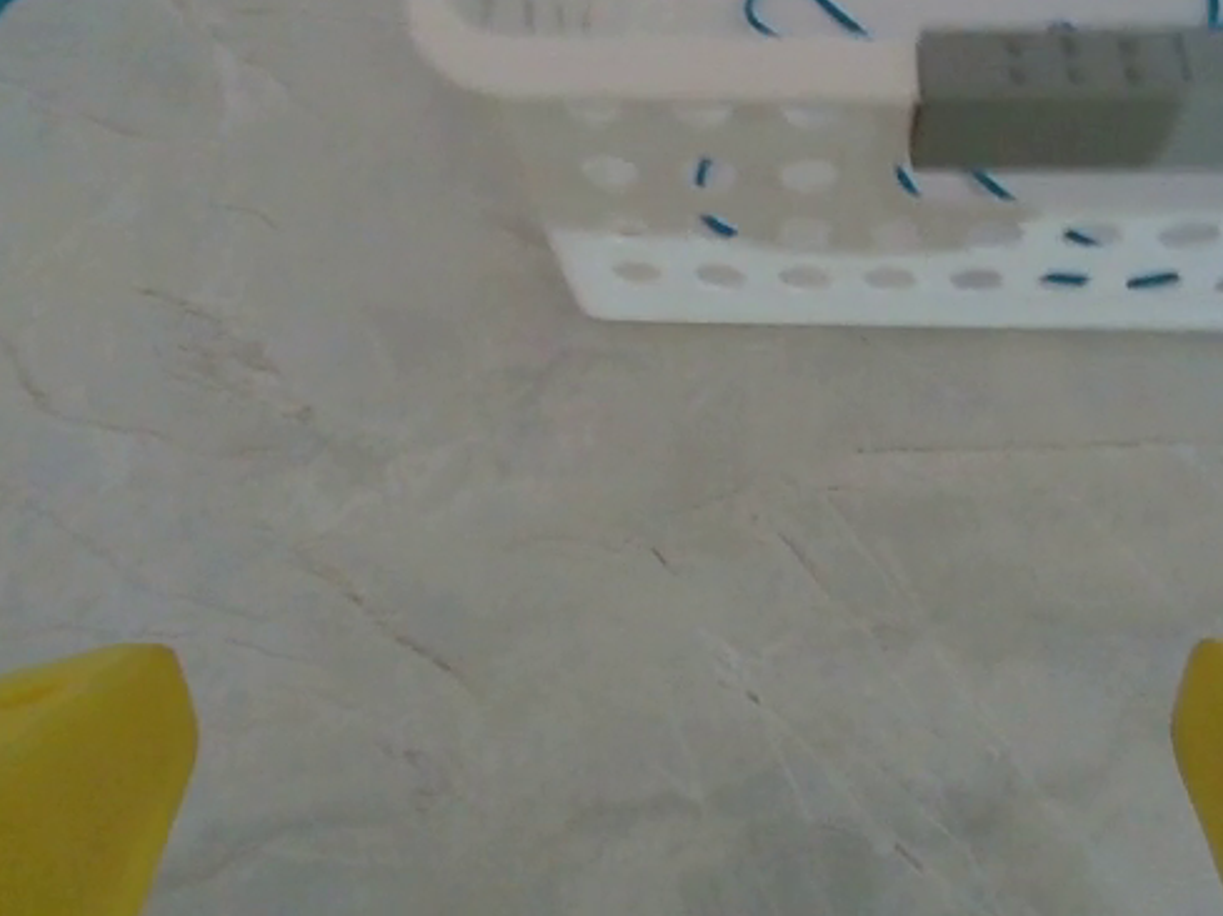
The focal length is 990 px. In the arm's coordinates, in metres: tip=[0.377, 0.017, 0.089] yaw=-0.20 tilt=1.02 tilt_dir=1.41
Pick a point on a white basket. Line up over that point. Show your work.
White basket: pixel (719, 173)
Going straight down, the gripper lands at: (704, 797)
Offset right in the picture ~ 0.005 m
Offset up in the picture ~ 0.073 m
Picture right, in the arm's axes = (cos(yaw), sin(yaw)) = (cos(-0.20), sin(-0.20)) = (0.980, -0.199)
Picture up, in the arm's axes = (-sin(yaw), cos(yaw)) = (0.199, 0.980)
Move = offset right * picture right + offset up * picture up = 0.005 * (0.980, -0.199) + 0.073 * (0.199, 0.980) = (0.019, 0.071) m
New position = tip + move = (0.377, 0.017) + (0.019, 0.071) = (0.396, 0.088) m
Distance to move = sqrt(0.019**2 + 0.071**2) = 0.073 m
Already lined up (within 0.02 m)? 0.073 >= 0.02, so no
